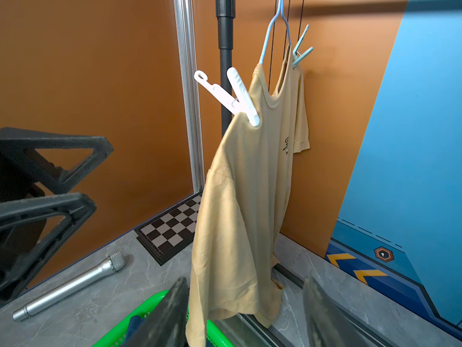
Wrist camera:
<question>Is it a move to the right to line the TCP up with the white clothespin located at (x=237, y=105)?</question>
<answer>No</answer>
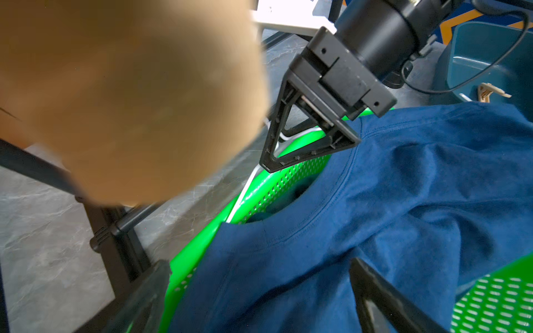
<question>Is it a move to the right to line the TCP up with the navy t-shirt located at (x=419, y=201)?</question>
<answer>Yes</answer>
